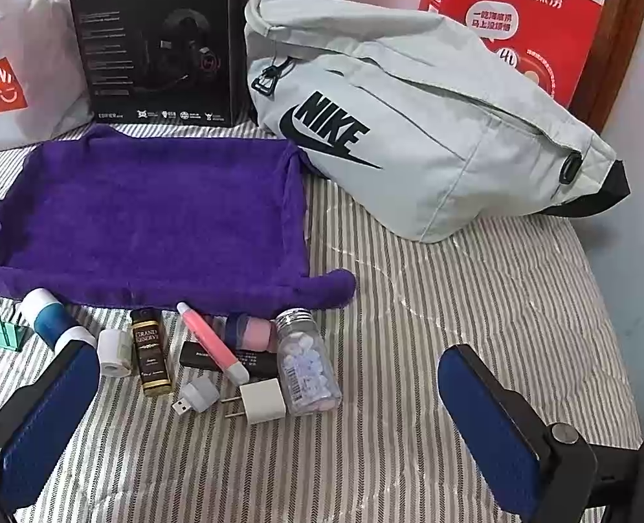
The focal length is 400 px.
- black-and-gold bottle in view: Yep.
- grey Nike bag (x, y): (417,114)
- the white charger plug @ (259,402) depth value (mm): 266
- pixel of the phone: No phone in this image.
